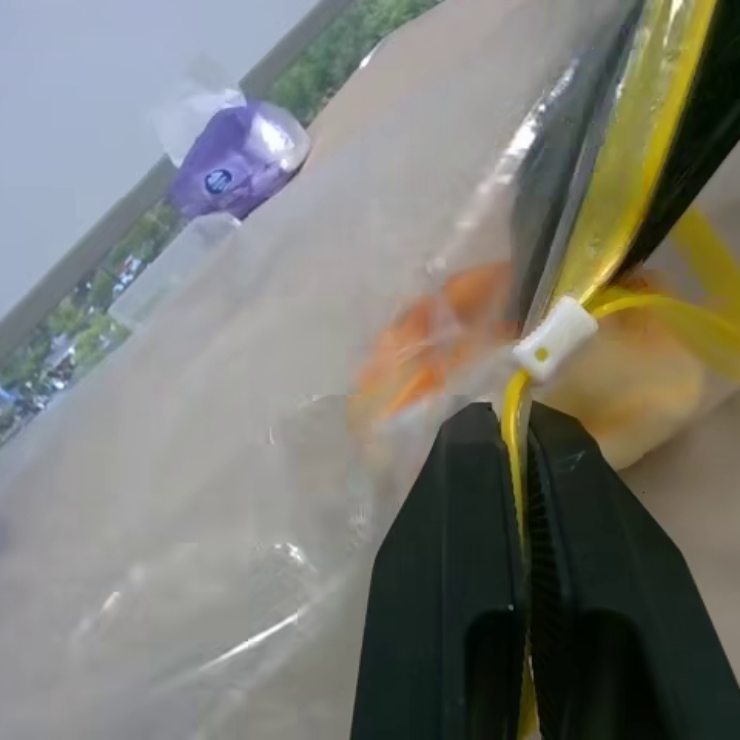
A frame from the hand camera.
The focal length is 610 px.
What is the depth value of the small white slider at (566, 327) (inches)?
around 3.5 in
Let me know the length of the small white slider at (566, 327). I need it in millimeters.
around 12 mm
